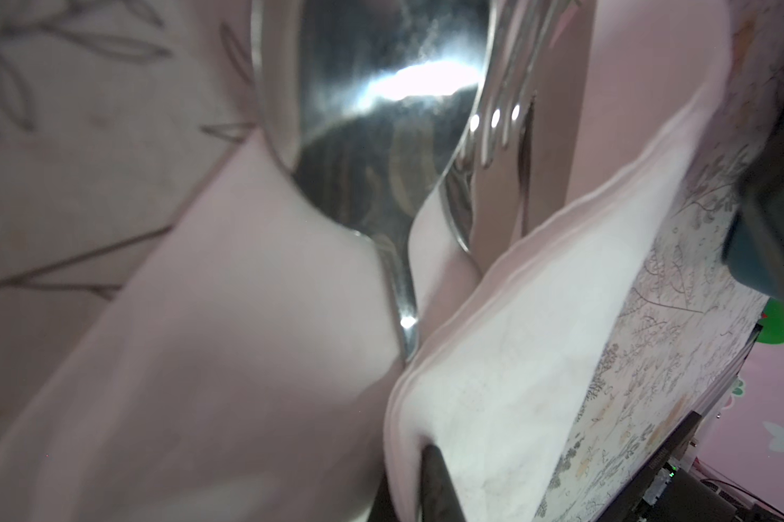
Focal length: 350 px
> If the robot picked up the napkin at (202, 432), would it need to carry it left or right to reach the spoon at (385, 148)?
right
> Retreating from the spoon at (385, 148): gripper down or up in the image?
down
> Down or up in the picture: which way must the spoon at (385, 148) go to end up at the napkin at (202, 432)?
down
